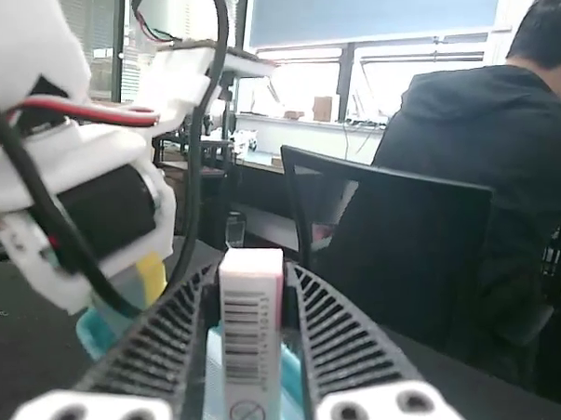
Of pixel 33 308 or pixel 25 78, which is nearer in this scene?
pixel 25 78

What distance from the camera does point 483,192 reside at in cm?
61.7

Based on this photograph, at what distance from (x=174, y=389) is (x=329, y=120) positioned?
253.1 cm

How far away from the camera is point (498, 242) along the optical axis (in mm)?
699

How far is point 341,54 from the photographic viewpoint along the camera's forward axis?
2.53 m

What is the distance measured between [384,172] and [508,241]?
0.754 ft

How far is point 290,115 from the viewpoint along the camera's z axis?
263.0 cm

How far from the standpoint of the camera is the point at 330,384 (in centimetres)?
8.2

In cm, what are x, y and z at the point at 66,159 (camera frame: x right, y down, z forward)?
(-6.3, -1.5, 12.4)

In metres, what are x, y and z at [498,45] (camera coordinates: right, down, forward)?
(1.027, -0.779, 1.987)

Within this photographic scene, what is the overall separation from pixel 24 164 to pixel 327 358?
91mm

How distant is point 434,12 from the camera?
2195mm

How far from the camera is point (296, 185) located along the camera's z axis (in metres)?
0.81

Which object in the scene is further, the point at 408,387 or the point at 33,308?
the point at 33,308

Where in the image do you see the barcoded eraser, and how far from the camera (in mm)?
(249, 327), 123 mm

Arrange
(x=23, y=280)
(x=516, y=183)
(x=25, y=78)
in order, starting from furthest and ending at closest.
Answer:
(x=516, y=183)
(x=23, y=280)
(x=25, y=78)

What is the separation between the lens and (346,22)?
2481 mm

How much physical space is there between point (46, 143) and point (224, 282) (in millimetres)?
65
